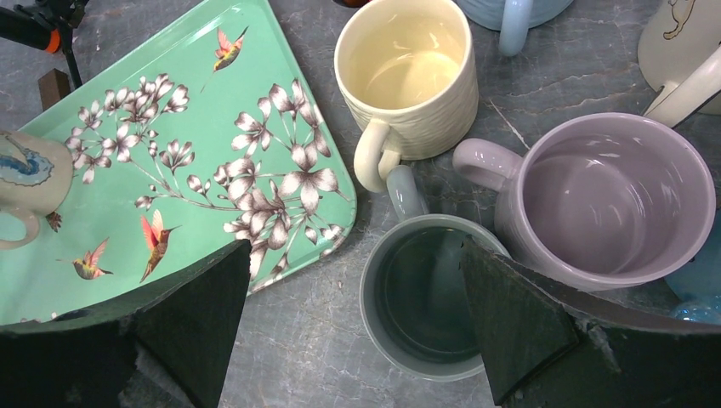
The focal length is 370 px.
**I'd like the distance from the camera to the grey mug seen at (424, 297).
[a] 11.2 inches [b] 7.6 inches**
a

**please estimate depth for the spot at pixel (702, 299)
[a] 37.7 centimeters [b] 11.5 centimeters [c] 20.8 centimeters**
c

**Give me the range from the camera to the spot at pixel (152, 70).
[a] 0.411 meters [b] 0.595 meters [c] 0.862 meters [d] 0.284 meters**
a

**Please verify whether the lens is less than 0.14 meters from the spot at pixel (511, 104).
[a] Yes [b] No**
b

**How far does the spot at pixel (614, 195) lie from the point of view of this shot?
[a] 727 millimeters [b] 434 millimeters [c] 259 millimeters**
c

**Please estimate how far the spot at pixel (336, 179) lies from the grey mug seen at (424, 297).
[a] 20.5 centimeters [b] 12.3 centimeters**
b

